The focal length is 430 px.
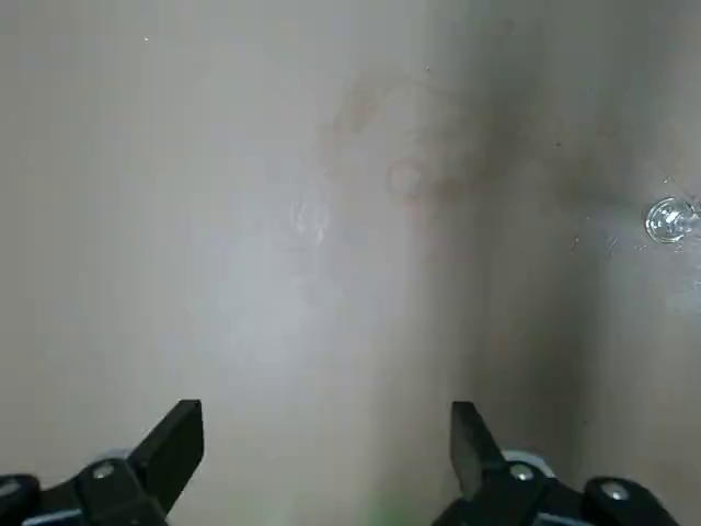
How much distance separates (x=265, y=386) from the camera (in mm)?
633

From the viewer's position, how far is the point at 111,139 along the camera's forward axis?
568mm

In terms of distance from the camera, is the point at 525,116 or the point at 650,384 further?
the point at 650,384

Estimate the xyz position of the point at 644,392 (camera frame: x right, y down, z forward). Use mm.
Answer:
(420, 178, 606)

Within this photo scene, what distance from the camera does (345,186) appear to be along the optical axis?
0.566 metres

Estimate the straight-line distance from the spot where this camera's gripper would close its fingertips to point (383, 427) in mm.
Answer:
520

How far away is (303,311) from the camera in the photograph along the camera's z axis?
60.5 cm

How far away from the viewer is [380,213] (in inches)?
22.47

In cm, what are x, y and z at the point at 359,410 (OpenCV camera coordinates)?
(1.1, 21.1, 63.4)

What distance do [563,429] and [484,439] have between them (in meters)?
0.612

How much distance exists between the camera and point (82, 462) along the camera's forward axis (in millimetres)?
677

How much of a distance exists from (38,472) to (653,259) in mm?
983

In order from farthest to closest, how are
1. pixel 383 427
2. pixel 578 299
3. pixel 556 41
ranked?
1. pixel 383 427
2. pixel 578 299
3. pixel 556 41

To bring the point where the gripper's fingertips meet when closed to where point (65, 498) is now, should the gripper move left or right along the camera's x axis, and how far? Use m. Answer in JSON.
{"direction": "left", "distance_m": 0.057}

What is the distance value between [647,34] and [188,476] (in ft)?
2.150

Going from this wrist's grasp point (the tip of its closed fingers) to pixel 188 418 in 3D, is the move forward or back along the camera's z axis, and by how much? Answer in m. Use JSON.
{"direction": "back", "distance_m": 0.025}

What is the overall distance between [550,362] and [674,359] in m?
0.171

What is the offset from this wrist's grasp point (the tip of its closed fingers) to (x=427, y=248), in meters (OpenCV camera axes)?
(0.110, -0.079, 0.421)

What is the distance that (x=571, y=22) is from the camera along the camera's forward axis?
510 mm

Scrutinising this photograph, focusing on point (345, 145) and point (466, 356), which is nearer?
point (345, 145)

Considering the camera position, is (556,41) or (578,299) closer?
(556,41)

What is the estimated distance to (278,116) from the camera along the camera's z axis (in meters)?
0.551

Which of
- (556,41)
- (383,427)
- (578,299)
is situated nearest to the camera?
(556,41)

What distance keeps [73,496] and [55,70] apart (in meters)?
0.648

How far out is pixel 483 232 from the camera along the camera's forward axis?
56.9 centimetres

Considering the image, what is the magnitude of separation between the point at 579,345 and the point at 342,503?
434mm

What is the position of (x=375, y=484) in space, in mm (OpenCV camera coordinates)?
(35, 337, 660)
